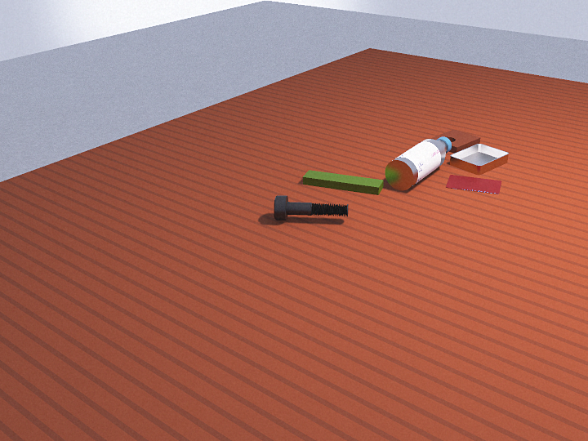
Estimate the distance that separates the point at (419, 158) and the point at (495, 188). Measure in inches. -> Around 5.3 inches
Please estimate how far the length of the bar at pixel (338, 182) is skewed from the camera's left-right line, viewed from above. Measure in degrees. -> Around 21°
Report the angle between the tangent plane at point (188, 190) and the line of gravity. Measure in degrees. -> Around 90°
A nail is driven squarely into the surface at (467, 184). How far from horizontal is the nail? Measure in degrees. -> Around 90°
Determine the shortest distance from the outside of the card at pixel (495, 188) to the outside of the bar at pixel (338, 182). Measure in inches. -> Around 4.1 inches
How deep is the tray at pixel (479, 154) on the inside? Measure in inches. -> Around 0.6 inches
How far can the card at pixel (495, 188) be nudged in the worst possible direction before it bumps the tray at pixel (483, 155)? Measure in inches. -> Around 0.5 inches
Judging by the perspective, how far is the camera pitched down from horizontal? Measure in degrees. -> Around 28°
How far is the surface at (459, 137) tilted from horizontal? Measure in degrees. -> Around 1°
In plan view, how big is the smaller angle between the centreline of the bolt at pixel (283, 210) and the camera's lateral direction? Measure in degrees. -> Around 7°
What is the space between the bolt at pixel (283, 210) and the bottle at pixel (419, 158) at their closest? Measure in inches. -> Around 5.2 inches
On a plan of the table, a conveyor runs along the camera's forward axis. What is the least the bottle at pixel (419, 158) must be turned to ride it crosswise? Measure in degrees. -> Around 53°
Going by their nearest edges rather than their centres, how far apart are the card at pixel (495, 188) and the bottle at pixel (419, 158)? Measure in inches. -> Around 1.0 inches
